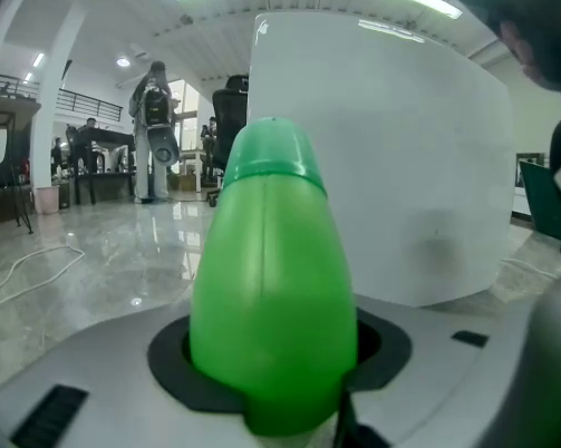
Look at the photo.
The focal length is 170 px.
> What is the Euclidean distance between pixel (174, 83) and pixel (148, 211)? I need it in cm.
692
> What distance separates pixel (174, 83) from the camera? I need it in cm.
454
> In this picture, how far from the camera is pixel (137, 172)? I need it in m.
1.45
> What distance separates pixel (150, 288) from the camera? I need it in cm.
35
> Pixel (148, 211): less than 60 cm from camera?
No.
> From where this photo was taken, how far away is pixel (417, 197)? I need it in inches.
10
